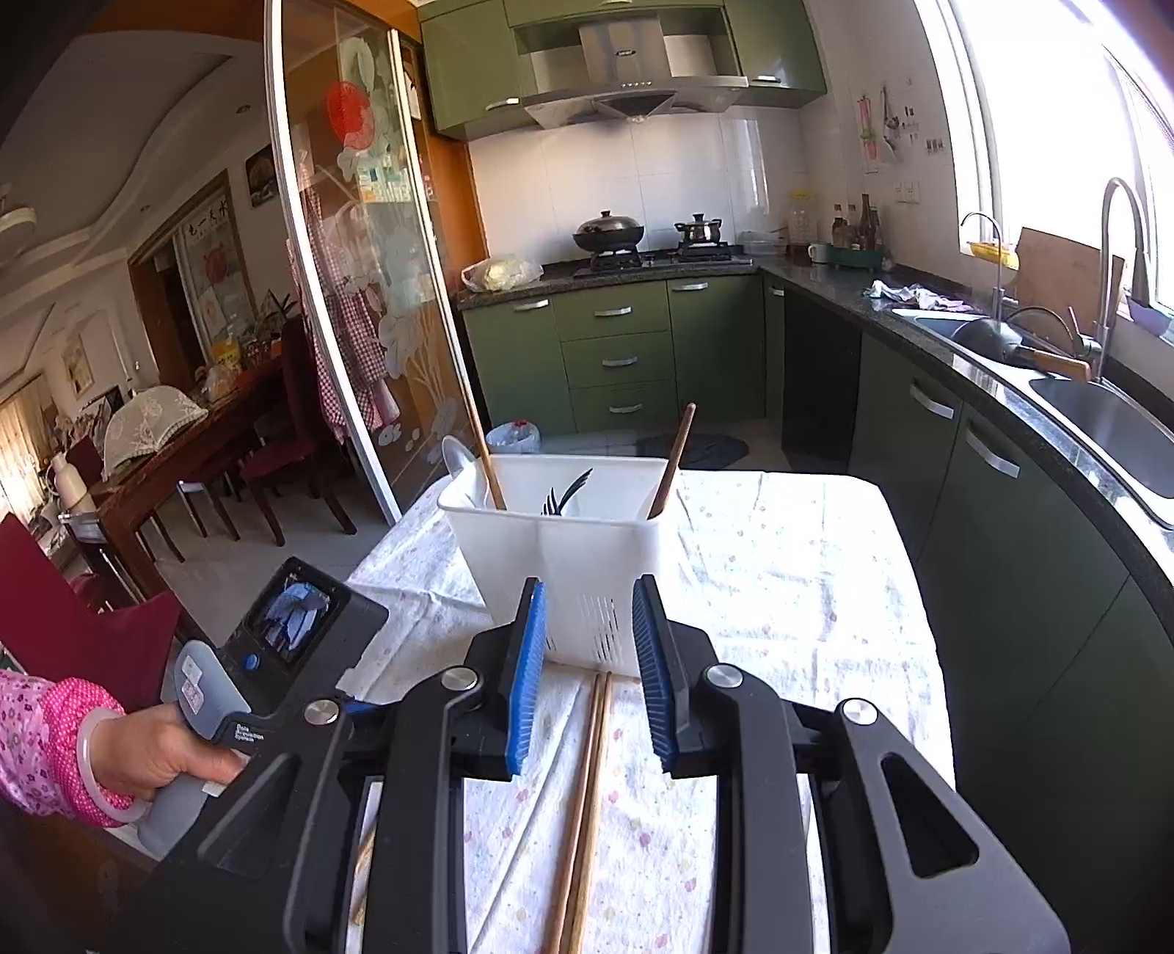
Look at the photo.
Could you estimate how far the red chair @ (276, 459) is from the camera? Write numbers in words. one hundred sixty-eight centimetres
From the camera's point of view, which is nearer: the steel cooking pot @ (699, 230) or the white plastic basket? the white plastic basket
